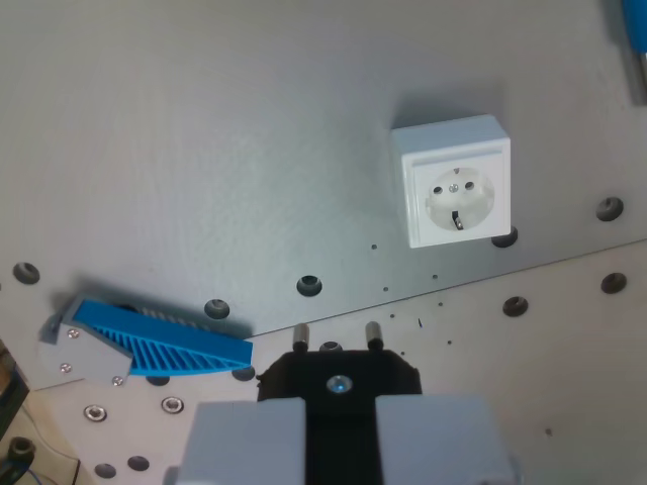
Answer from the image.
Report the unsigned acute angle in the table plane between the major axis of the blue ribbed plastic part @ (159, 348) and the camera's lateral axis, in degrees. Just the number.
20
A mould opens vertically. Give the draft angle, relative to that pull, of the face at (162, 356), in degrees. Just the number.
87
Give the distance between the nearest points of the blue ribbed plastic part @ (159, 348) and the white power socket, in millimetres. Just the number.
144
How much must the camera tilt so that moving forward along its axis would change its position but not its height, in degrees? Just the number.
63
